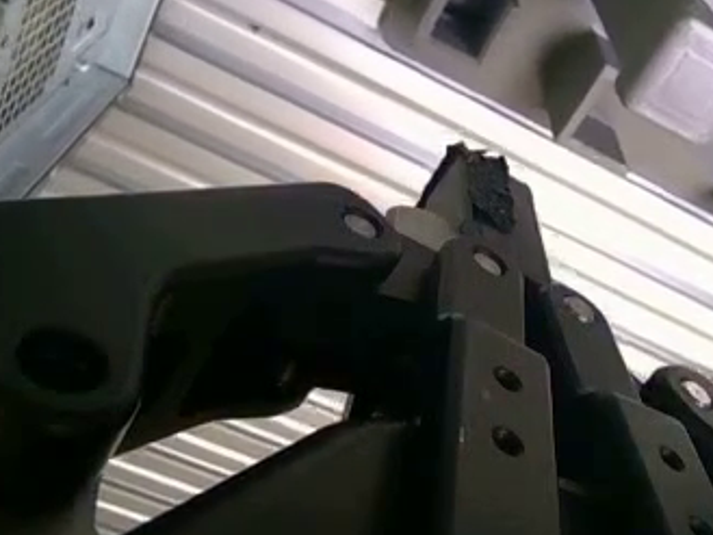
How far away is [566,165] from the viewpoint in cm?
38.3

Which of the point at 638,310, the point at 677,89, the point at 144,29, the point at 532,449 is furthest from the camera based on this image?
the point at 638,310

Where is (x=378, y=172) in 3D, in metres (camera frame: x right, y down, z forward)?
(0.010, -0.044, 0.395)

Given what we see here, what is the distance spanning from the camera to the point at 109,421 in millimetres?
70

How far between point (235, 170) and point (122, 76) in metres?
0.064

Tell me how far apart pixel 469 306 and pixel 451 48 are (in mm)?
228

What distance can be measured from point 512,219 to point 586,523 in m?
0.059

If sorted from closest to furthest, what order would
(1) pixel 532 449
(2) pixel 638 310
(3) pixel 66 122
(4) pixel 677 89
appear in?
(1) pixel 532 449
(4) pixel 677 89
(3) pixel 66 122
(2) pixel 638 310

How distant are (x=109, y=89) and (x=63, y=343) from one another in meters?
0.305

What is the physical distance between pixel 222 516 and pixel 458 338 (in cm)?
3.4

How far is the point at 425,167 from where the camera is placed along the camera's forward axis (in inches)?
15.42

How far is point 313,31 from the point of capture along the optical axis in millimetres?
361

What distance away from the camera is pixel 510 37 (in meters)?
0.347

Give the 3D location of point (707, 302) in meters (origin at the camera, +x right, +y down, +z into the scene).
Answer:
(0.178, 0.018, 0.418)

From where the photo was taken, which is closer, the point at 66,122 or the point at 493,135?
the point at 66,122

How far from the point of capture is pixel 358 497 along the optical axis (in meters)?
0.078

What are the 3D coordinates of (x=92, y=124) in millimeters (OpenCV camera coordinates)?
(-101, -55, 340)

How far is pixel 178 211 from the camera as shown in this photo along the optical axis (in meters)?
0.095

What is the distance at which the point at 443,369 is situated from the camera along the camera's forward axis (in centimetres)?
9.0

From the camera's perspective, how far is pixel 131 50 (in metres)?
0.365

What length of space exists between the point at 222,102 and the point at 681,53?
0.227 metres

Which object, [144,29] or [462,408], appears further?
[144,29]
